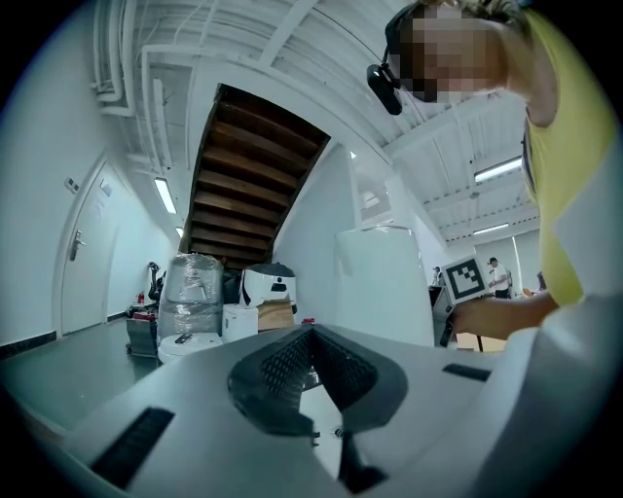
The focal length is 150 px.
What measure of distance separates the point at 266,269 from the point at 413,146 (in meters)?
2.23

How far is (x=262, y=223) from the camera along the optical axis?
212.5 cm

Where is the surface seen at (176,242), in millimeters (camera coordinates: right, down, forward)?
(-4239, -262, 3675)

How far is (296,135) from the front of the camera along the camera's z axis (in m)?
1.35

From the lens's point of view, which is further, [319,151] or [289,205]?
[289,205]

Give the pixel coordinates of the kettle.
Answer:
(385, 282)

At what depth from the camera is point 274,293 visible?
1.35 m

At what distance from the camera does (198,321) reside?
1.00 metres

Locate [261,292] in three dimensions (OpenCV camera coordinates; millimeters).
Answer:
(-465, 388, 1307)

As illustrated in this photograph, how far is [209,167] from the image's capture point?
1359 millimetres

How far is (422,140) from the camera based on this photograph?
1229 millimetres

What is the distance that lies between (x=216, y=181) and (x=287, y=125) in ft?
3.31

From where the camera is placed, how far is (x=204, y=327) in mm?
1022

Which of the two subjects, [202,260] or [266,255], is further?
[266,255]

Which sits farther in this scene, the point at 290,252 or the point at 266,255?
the point at 266,255

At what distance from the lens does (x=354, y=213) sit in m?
1.22

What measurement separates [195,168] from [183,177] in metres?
1.15

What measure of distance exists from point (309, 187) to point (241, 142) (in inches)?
39.91
